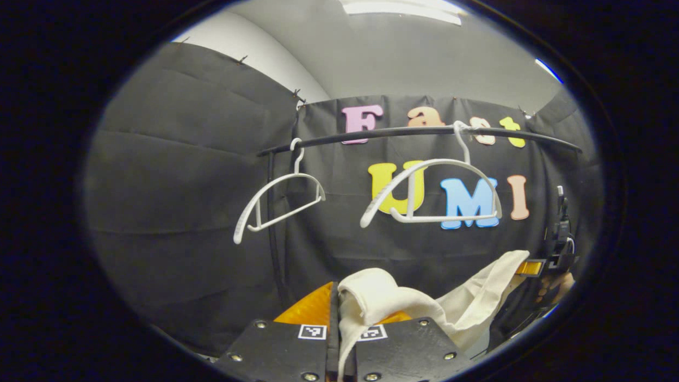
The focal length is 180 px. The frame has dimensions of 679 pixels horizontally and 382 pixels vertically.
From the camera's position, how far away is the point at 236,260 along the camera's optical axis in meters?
0.654

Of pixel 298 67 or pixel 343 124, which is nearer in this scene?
pixel 343 124

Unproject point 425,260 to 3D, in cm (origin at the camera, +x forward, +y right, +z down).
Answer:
(71.5, 42.3, 38.7)

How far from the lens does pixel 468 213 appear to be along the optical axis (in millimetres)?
700

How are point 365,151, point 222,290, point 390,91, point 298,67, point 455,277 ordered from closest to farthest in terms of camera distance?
point 222,290 → point 455,277 → point 365,151 → point 298,67 → point 390,91

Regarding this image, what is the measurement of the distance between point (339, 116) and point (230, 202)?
91.6cm

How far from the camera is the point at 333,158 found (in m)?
1.032

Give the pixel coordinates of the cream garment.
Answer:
(428, 307)

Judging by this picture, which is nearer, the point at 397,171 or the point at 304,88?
the point at 397,171

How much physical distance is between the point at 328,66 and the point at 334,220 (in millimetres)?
2393

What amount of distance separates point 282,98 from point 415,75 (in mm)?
2081

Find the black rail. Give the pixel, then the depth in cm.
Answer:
(417, 131), 29.5 cm

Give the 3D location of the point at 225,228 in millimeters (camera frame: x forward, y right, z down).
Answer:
(637, -507, 184)

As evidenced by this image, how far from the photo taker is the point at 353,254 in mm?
827

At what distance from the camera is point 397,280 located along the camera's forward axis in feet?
2.396

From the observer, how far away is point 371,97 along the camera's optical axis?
1.084 meters

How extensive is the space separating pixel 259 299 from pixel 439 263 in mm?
968

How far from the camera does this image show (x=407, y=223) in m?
0.789

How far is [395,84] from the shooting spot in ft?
7.050
